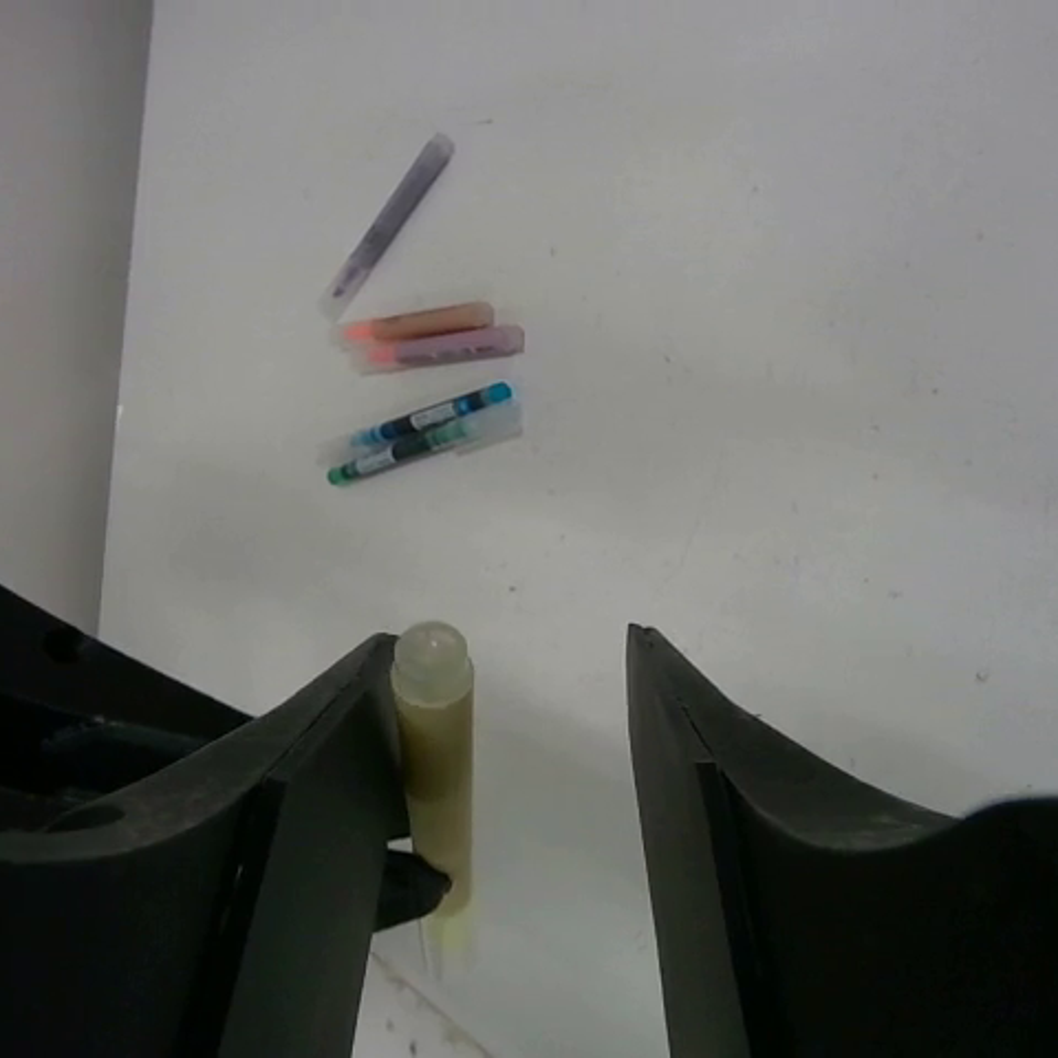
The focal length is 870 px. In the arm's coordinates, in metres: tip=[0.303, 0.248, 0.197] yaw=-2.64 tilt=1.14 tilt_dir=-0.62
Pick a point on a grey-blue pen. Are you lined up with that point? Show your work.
Grey-blue pen: pixel (391, 214)
Spot straight below the gripper: (902, 628)
Offset right in the image ≈ -0.237 m
Offset up in the image ≈ 0.205 m
Image right, in the arm's axes = (cos(yaw), sin(yaw)) = (cos(-2.64), sin(-2.64)) = (-0.877, -0.481)
Image up, in the arm's axes = (-sin(yaw), cos(yaw)) = (0.481, -0.877)
Move = offset right × image right + offset up × image up = -0.237 × (-0.877, -0.481) + 0.205 × (0.481, -0.877) = (0.306, -0.066) m
New position = tip + move = (0.303, 0.248) + (0.306, -0.066) = (0.609, 0.182) m
Distance to move = √(0.306² + (-0.066)²) = 0.313 m
Lined up (within 0.02 m)? 0.313 ≥ 0.02, so no
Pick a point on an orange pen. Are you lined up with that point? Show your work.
Orange pen: pixel (422, 322)
Spot straight below the gripper: (902, 628)
Offset right in the image ≈ -0.213 m
Offset up in the image ≈ 0.144 m
Image right, in the arm's axes = (cos(yaw), sin(yaw)) = (cos(-2.64), sin(-2.64)) = (-0.877, -0.481)
Image up, in the arm's axes = (-sin(yaw), cos(yaw)) = (0.481, -0.877)
Move = offset right × image right + offset up × image up = -0.213 × (-0.877, -0.481) + 0.144 × (0.481, -0.877) = (0.256, -0.024) m
New position = tip + move = (0.303, 0.248) + (0.256, -0.024) = (0.559, 0.224) m
Distance to move = √(0.256² + (-0.024)²) = 0.257 m
Lined up (within 0.02 m)? 0.257 ≥ 0.02, so no
